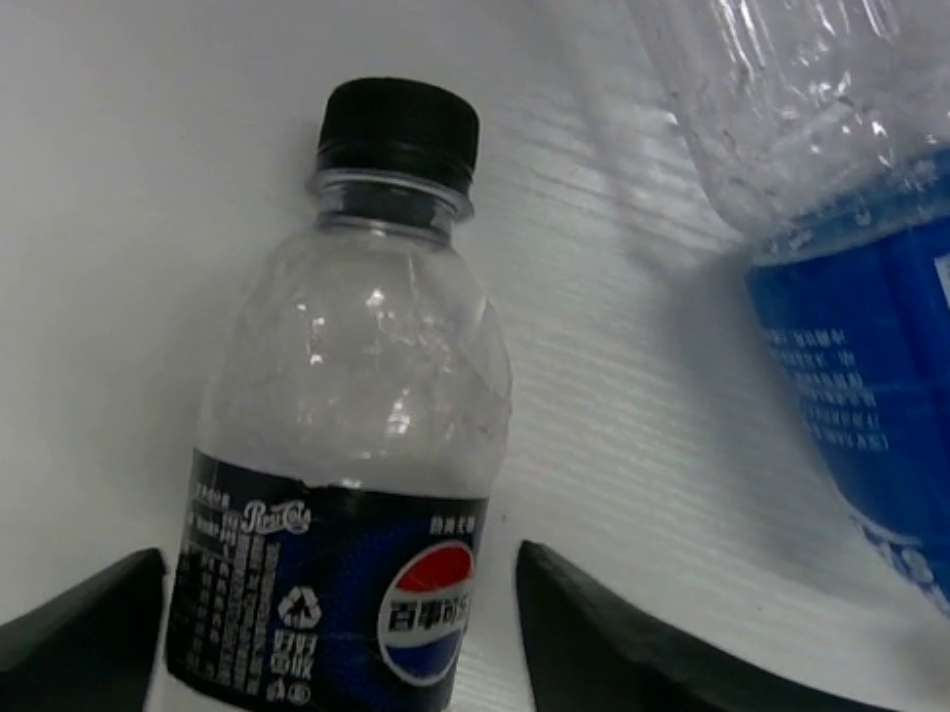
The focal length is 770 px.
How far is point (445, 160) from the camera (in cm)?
13.5
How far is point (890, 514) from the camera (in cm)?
12.5
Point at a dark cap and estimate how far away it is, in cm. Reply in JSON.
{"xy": [387, 123], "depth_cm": 13.2}
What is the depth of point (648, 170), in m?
0.156
